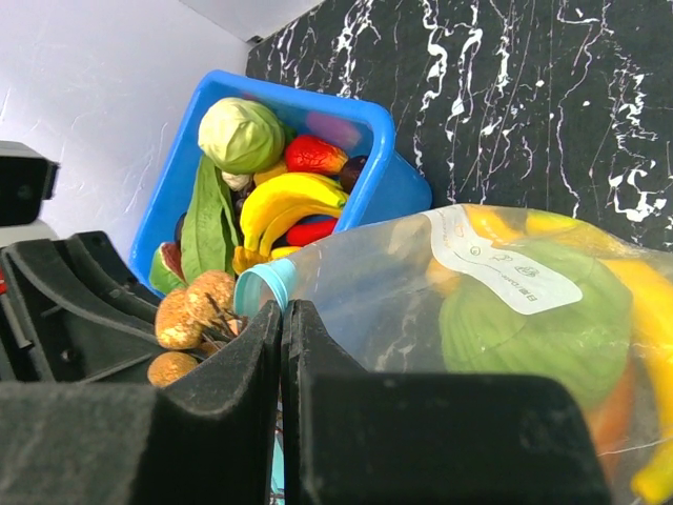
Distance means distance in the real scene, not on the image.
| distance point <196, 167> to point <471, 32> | 392 mm |
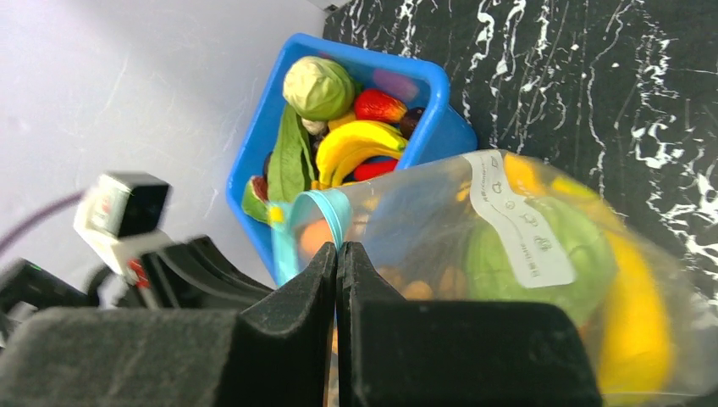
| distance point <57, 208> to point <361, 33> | 561 mm |
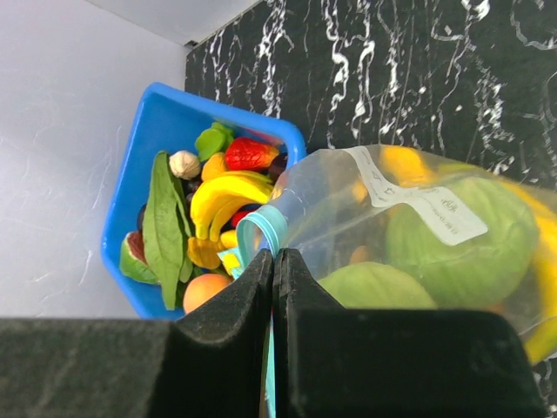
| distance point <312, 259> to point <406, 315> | 125 mm |
